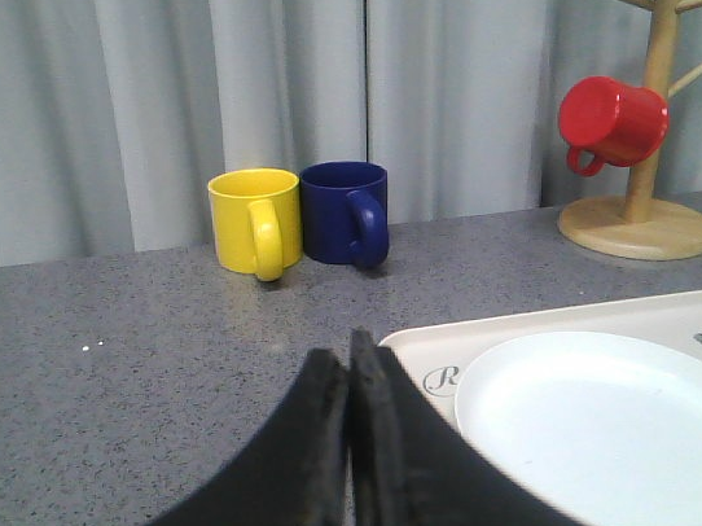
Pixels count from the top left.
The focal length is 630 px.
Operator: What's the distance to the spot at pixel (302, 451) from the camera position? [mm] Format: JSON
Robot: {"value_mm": 82}
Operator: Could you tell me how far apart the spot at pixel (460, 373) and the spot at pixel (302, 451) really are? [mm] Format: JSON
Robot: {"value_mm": 391}
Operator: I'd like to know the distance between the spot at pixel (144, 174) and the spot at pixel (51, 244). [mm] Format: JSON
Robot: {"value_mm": 128}
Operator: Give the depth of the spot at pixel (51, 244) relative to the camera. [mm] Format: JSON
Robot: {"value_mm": 668}
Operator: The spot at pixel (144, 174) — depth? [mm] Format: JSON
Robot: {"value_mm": 646}
